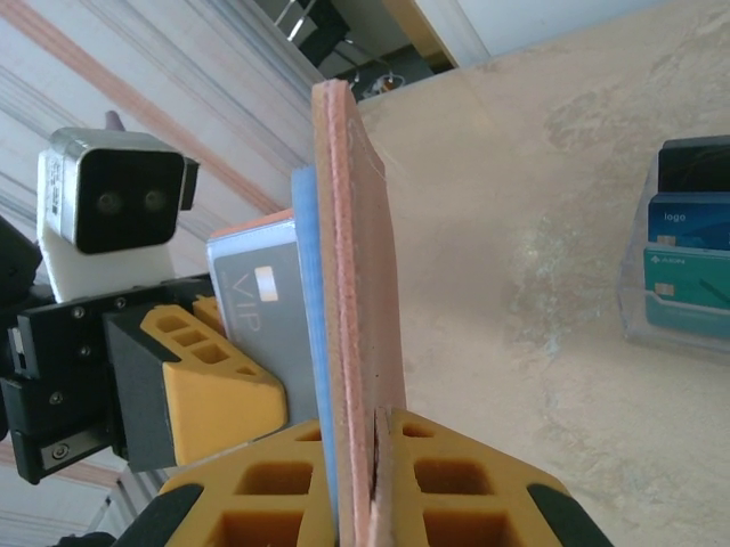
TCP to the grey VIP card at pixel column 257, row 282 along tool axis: 0.056 m
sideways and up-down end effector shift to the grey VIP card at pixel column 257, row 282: Left by 0.035 m / up by 0.005 m
